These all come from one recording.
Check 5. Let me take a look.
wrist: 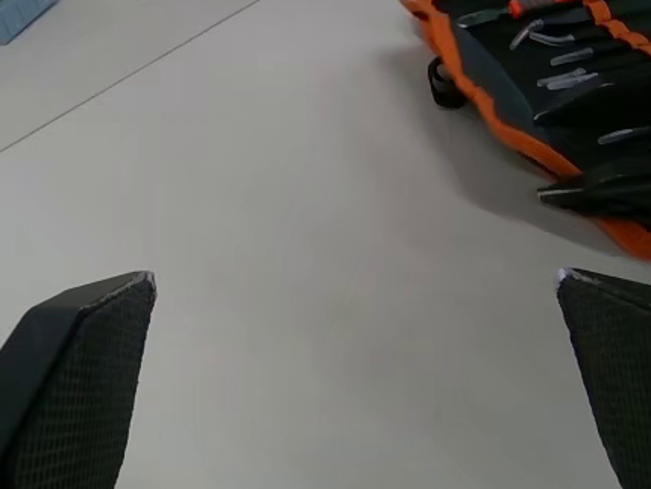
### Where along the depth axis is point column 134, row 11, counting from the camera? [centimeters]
37.2 cm

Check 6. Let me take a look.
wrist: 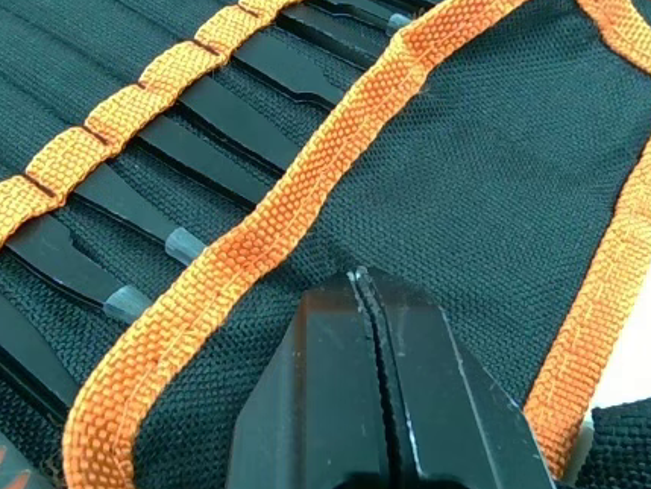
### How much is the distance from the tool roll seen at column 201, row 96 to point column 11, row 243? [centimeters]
4.5 cm

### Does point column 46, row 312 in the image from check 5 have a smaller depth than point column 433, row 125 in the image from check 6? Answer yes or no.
yes

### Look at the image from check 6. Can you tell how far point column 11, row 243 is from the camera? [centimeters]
9.5 cm

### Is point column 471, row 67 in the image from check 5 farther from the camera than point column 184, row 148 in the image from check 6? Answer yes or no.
yes

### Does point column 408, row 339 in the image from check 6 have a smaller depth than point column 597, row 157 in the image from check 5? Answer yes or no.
yes

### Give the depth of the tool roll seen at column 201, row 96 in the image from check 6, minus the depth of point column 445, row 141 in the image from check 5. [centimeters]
-14.8 cm

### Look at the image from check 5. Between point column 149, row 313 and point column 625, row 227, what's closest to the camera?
point column 149, row 313

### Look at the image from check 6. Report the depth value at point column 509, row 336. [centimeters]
9.9 cm

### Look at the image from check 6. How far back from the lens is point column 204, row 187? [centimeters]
10.8 cm

